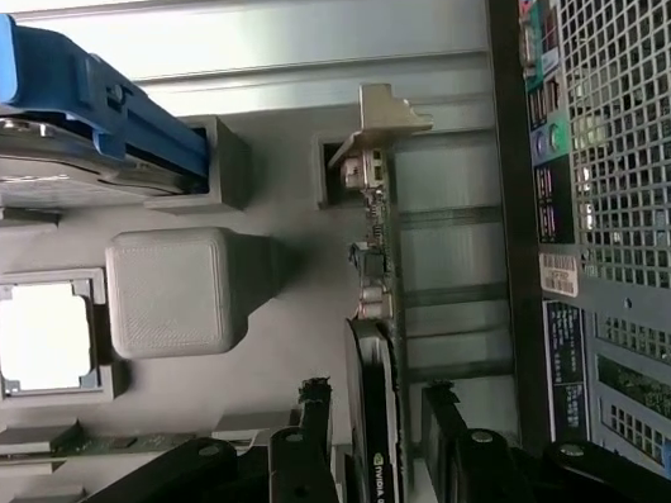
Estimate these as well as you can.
is pixel (367, 401) closer than 100 millimetres to the camera
Yes or no? No
Say whether pixel (239, 190) is located less than 480 millimetres from the camera that shot this. Yes or no? Yes
distance camera pixel (127, 318)
I need it in mm. About 112 millimetres
What distance is pixel (10, 496) from the camera at, in mm? About 259 millimetres
What is the distance between the camera and pixel (418, 501), in mm? About 257 millimetres
